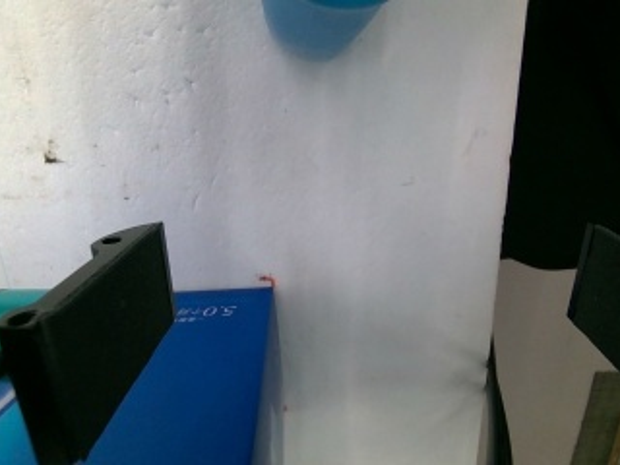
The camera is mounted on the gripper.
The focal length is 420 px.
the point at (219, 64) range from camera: 8.7 inches
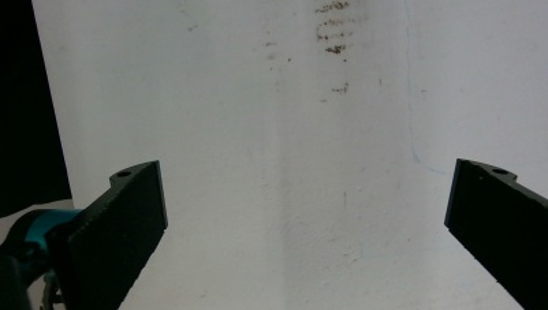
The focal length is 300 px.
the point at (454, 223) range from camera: 3.7 inches
